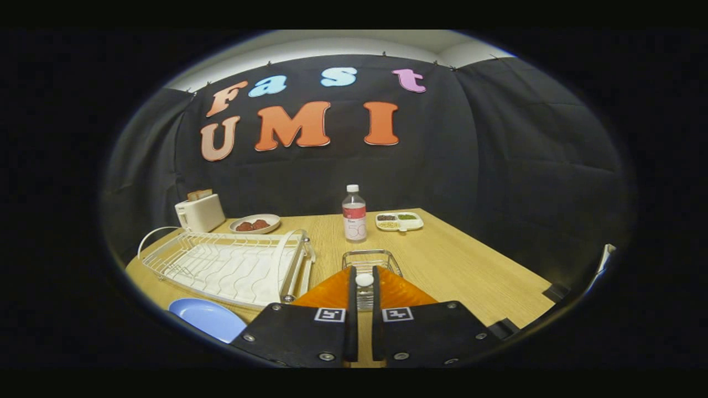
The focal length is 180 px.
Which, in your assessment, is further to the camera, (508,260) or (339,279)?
(508,260)

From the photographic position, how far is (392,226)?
0.553 metres

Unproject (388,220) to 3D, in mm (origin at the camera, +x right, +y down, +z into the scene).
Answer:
(100, 54, 606)

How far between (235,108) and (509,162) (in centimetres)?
136.3

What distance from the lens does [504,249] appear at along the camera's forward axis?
0.679 metres

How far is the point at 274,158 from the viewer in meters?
0.713

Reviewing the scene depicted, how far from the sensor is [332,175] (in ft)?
2.475

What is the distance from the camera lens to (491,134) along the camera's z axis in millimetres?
655

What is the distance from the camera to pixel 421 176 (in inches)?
31.06

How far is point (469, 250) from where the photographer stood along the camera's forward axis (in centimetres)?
40.3

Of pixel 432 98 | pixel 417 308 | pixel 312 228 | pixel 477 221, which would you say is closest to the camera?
pixel 417 308

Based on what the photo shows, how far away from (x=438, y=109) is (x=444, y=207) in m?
0.564

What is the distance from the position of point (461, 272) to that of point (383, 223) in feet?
1.030

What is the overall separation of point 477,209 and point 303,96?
108.6 centimetres

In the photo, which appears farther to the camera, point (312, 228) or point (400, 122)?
point (400, 122)

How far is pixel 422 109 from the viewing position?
709mm

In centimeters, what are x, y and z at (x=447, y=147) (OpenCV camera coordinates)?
(42.3, -32.2, 75.7)

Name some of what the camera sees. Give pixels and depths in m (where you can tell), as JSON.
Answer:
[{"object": "white toaster", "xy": [200, 213]}, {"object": "wooden tabletop", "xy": [470, 265], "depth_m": 0.335}, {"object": "clear water bottle", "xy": [354, 213]}, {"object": "white dish rack", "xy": [227, 262], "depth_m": 0.335}, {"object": "white spoon", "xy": [364, 281]}, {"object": "white divided tray", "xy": [399, 220], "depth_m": 0.596}]
